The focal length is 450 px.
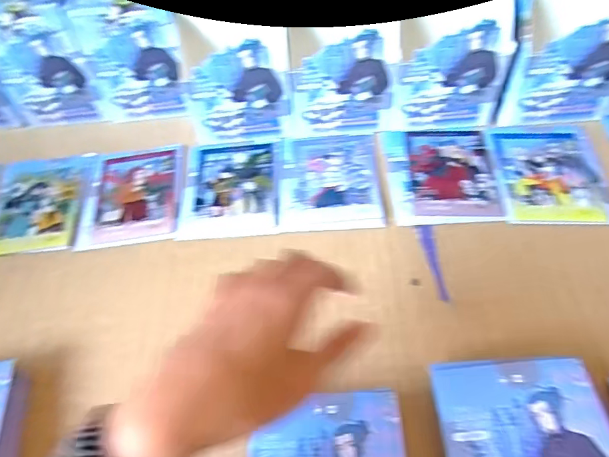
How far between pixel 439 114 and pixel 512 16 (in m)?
0.117

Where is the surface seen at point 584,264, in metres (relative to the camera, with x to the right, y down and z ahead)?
(0.260, 0.033, 0.427)

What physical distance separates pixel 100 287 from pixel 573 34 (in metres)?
0.531

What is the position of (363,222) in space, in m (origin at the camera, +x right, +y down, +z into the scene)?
(0.061, -0.006, 0.467)

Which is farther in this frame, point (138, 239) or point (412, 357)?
point (138, 239)

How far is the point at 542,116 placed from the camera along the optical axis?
1.717 ft

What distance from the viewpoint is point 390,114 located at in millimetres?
525

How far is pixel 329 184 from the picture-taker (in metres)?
0.499

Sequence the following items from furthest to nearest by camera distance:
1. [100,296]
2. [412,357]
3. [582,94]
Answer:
[582,94] > [100,296] > [412,357]

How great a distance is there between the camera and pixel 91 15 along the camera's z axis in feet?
1.540

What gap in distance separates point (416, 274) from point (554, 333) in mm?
122

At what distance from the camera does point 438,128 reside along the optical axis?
1.759ft

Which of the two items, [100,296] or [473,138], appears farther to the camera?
[473,138]

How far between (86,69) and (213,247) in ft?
0.892

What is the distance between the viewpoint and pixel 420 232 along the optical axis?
1.497 feet

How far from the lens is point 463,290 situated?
0.416m

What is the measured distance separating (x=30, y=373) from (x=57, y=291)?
0.291 feet

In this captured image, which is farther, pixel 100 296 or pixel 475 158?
pixel 475 158

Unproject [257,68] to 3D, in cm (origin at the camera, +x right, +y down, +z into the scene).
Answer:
(-5.0, -16.8, 47.2)

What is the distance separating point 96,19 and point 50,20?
0.050 m

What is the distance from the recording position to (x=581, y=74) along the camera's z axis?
480 mm

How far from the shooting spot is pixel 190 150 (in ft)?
1.798

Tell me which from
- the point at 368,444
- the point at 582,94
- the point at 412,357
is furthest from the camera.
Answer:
the point at 582,94
